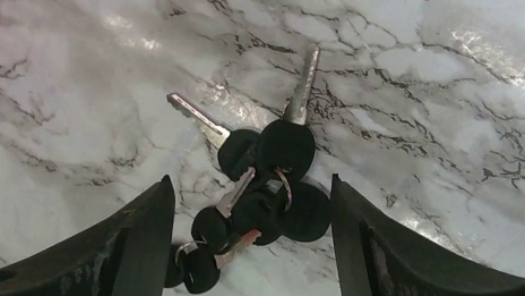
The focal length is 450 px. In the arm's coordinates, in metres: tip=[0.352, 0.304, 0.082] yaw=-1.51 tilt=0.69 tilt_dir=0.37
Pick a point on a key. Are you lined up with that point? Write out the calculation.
Key: pixel (234, 144)
Spot straight below the gripper: (286, 151)
Offset right in the picture ≈ -0.026 m
Offset up in the picture ≈ 0.001 m
Picture right, in the arm's axes = (cos(yaw), sin(yaw)) = (cos(-1.51), sin(-1.51)) = (0.061, -0.998)
Picture up, in the arm's axes = (-sin(yaw), cos(yaw)) = (0.998, 0.061)
Move = offset right · picture right + offset up · picture up = -0.026 · (0.061, -0.998) + 0.001 · (0.998, 0.061) = (-0.001, 0.026) m
Target = tip + move = (0.352, 0.304) + (-0.001, 0.026) = (0.351, 0.330) m
Distance to move = √((-0.001)² + 0.026²) = 0.026 m
Lined up (within 0.02 m)? 0.026 ≥ 0.02, so no
